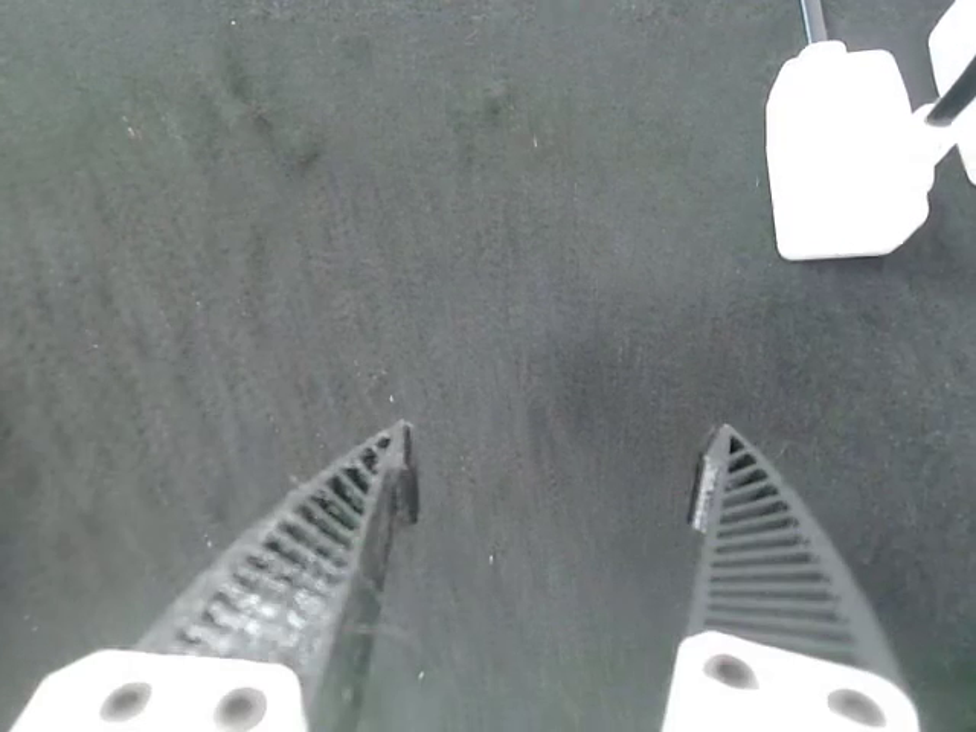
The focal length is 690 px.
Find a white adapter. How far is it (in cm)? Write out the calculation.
Position in the image: (847, 147)
Edges: (861, 52), (861, 255)
Apparent span = 255 - 52 = 203 px
Real span ≈ 4.9 cm
Depth = focal length * real span / apparent span = 690 * 4.9 / 203 = 16.7 cm
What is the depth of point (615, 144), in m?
0.20
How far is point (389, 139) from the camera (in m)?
0.21
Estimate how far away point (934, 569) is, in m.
0.16
